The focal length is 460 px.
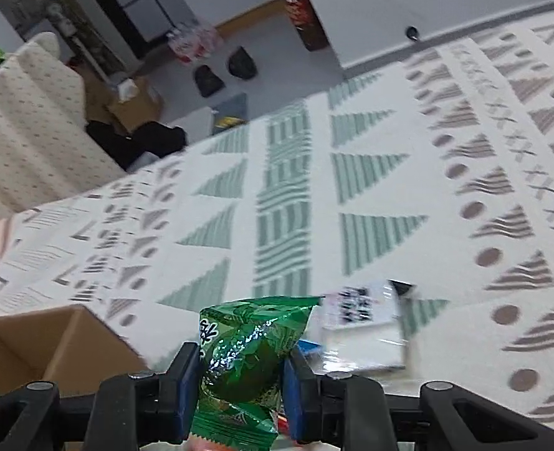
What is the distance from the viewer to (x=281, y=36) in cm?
216.4

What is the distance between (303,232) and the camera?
15.81 inches

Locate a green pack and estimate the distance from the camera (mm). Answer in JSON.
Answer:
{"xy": [242, 368], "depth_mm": 125}

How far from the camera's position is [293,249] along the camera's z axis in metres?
0.39

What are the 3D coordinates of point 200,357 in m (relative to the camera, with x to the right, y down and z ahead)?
(-0.022, 0.038, 0.128)

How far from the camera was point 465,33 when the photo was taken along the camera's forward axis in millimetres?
1309

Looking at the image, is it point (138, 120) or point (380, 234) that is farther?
point (138, 120)

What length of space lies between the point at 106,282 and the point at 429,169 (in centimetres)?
37.0

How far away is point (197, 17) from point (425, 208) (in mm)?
2580

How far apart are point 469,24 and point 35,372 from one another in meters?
1.50

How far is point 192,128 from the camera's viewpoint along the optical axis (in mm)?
1867

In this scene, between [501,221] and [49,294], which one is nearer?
[501,221]

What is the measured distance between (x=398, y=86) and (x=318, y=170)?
0.473 ft

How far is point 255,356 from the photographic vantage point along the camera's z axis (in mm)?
127

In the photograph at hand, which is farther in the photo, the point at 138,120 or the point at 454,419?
the point at 138,120

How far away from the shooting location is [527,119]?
35.4cm

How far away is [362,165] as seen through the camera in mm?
427

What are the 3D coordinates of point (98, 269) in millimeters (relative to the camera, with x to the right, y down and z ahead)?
(-220, 53, 545)
